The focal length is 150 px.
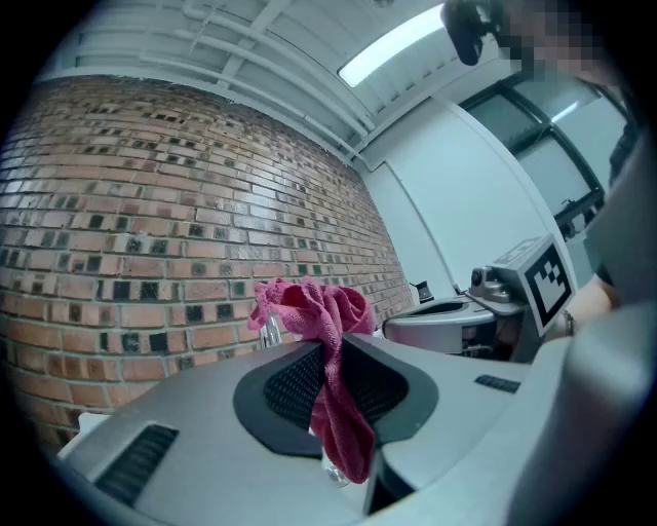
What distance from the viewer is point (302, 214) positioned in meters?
0.736

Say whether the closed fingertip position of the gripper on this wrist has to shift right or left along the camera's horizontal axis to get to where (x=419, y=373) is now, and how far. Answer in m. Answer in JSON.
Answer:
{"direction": "right", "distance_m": 0.030}

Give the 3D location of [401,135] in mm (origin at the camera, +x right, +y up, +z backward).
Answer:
(838, 1467, -1397)

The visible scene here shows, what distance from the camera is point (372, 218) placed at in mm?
1395

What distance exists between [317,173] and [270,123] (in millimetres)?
539

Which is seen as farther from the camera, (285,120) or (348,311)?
(285,120)

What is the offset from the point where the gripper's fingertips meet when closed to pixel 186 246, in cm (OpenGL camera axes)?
(-40.9, 9.7, -23.2)

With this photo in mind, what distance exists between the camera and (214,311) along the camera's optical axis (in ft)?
1.123

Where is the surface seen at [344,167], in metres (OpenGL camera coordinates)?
(0.159, 0.996, -1.491)

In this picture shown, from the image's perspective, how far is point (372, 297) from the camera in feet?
2.881

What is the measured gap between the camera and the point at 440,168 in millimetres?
1166

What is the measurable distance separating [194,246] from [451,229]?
5.433ft

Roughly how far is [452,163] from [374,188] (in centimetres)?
86.5

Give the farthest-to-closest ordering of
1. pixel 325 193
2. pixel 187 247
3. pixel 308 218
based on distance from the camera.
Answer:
pixel 325 193 → pixel 308 218 → pixel 187 247

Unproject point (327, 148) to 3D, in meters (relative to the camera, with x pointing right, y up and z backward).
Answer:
(-0.015, 1.206, -1.431)

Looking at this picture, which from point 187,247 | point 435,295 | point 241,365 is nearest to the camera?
point 241,365

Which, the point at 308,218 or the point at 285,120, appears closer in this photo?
the point at 308,218

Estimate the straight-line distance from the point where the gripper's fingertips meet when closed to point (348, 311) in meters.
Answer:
0.017

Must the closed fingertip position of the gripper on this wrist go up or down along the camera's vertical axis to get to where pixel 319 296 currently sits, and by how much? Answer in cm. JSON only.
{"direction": "up", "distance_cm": 2.9}

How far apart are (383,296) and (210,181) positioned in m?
1.084

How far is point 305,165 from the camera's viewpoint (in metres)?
0.948

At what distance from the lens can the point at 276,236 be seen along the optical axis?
579mm

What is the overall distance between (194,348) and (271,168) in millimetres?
816

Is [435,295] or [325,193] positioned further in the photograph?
[435,295]

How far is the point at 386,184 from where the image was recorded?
5.127 ft

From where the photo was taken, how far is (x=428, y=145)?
3.989ft
